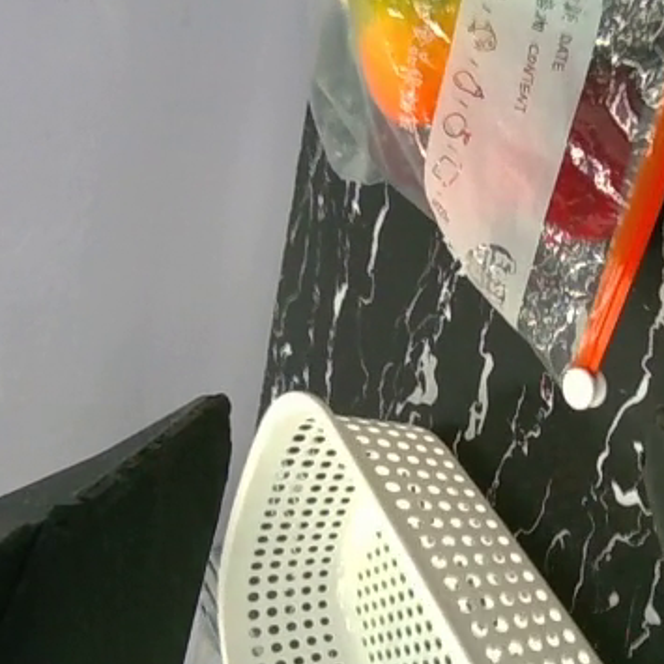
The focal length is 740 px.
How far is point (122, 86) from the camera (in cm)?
57.2
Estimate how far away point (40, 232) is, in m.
0.579
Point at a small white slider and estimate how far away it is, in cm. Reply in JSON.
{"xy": [584, 388], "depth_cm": 27.9}
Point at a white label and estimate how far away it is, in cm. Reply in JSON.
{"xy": [515, 90], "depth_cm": 26.9}
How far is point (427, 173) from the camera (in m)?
0.293
